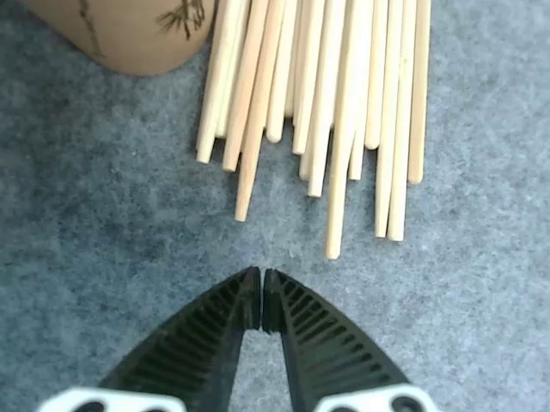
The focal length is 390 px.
<question>depth from camera for pixel (478, 63)</question>
<answer>~153 millimeters.</answer>
<question>depth from camera for pixel (239, 173)</question>
<answer>~135 millimeters.</answer>
<question>depth from camera for pixel (109, 365)</question>
<answer>~125 millimeters.</answer>
